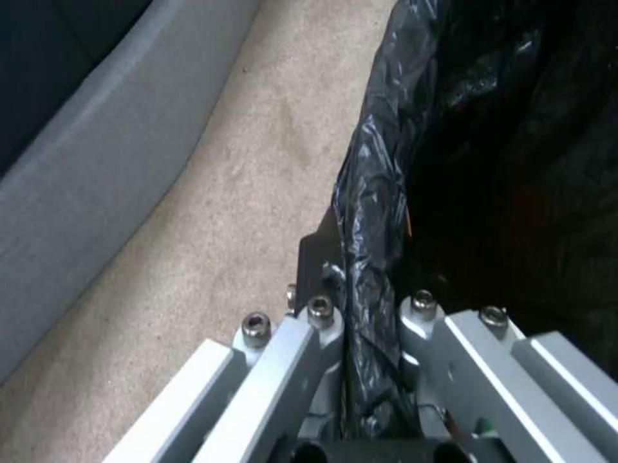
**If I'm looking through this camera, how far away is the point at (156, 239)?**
Approximately 534 mm.

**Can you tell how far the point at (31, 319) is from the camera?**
About 450 mm.

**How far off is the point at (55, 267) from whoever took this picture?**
Estimated at 445 mm.

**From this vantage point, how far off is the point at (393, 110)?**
I'd estimate 119 mm.

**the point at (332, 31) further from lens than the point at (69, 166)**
yes

